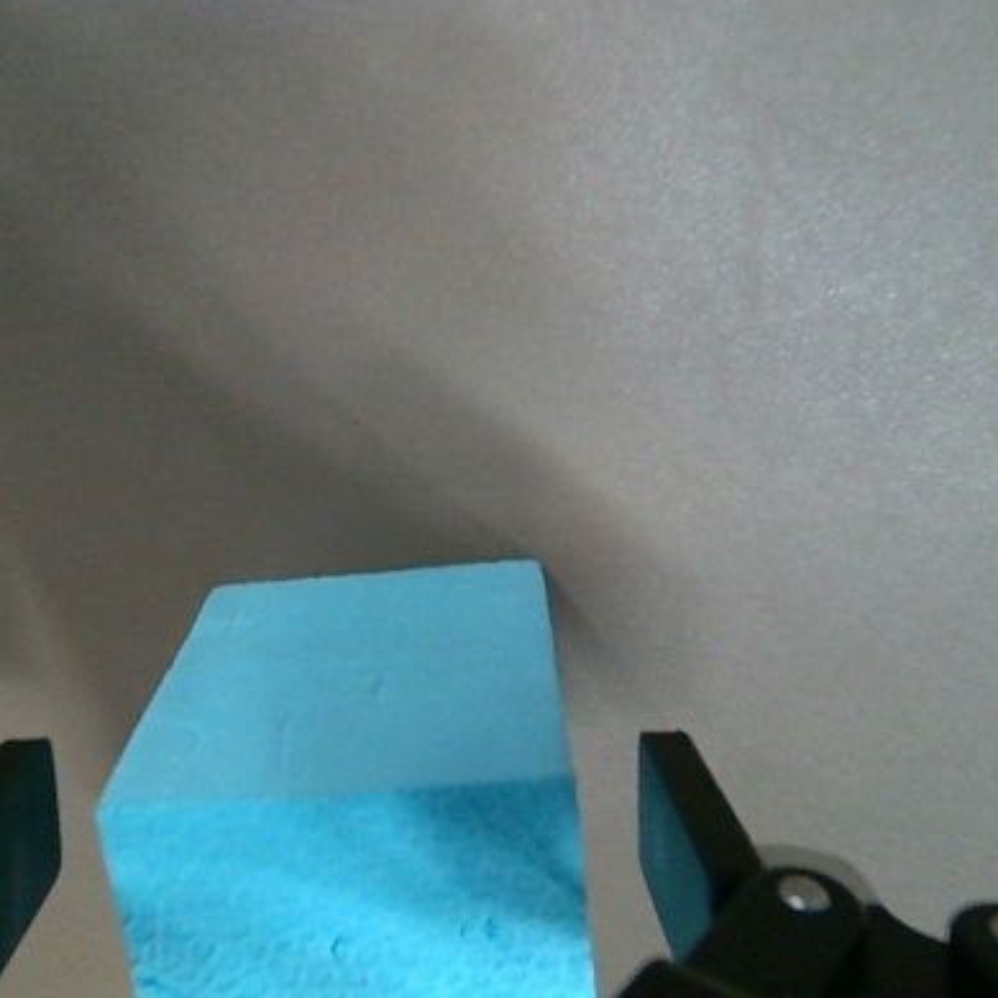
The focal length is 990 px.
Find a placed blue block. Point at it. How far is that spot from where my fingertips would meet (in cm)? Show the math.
Where the fingertips would meet: at (349, 748), depth ≈ 16.4 cm
Placed blue block: at (339, 807), depth ≈ 11.7 cm
Ahead = object depth − fingertip depth = 11.7 − 16.4 = -4.7 cm
Right of the fingertips ≈ 0.2 cm
Down from the fingertips ≈ -1.0 cm
Distance = √(ahead² + right² + down²) = √((-4.7)² + 0.2² + (-1.0)²) = 4.8 cm
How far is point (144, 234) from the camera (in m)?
0.163
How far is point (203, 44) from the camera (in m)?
0.155
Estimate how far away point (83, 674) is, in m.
0.183
